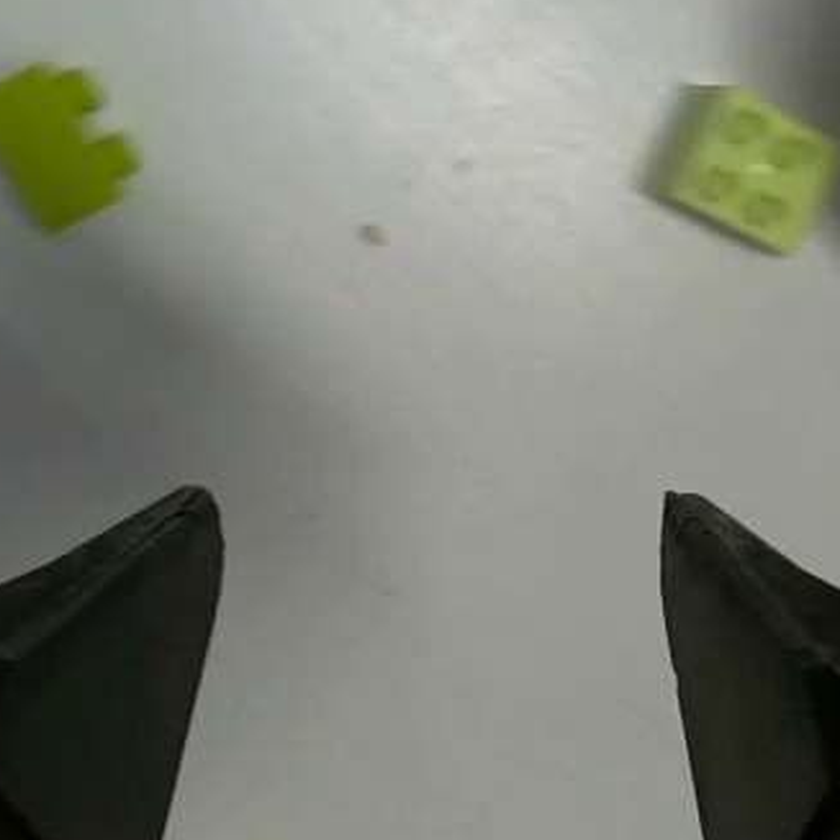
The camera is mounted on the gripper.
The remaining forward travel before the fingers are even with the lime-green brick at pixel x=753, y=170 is 0.13m.
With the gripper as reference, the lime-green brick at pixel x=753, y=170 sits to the right.
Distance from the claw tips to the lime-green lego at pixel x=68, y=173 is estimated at 0.14m.
